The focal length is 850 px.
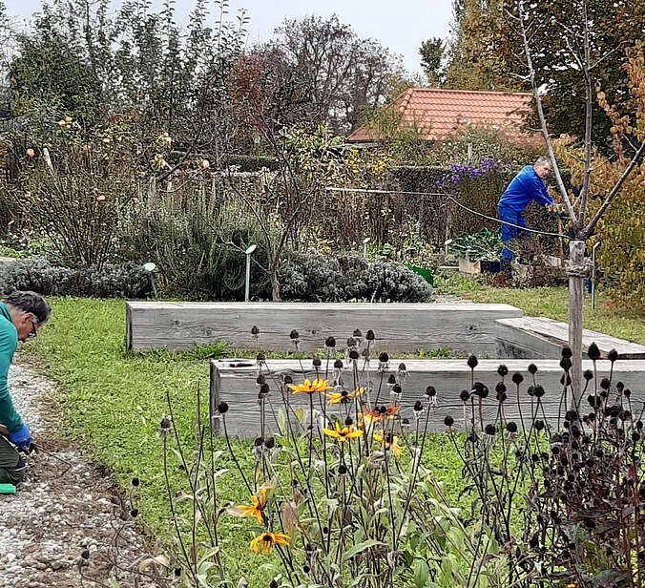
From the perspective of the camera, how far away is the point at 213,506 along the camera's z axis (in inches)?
87.4

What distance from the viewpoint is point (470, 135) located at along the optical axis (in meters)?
18.8

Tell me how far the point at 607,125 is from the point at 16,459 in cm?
1117

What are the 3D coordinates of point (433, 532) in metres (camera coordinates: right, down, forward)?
(0.31, 0.66, 2.36)

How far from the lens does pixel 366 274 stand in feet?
29.9

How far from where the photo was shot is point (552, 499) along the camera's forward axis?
84.2 inches

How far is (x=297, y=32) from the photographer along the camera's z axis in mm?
28641

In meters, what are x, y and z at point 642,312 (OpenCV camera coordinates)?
(3.36, 0.20, 8.92)

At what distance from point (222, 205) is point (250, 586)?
6881 mm

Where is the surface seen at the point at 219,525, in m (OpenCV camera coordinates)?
(-0.41, 0.93, 3.41)

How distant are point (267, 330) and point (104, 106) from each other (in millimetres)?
10613

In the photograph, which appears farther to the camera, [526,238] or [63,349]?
[526,238]

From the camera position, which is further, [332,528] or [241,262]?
[241,262]

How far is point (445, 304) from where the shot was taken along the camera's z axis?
22.7 feet

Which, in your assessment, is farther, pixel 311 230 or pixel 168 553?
pixel 311 230

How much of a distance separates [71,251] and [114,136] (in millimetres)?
3454

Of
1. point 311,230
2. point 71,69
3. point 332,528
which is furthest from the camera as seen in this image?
point 71,69

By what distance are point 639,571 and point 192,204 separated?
313 inches

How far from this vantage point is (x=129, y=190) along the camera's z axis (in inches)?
405

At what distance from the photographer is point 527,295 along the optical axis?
1046 centimetres

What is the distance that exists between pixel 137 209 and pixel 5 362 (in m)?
6.34

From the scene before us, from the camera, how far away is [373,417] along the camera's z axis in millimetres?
2301

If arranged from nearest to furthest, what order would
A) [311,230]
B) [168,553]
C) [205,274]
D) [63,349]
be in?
[168,553]
[63,349]
[205,274]
[311,230]
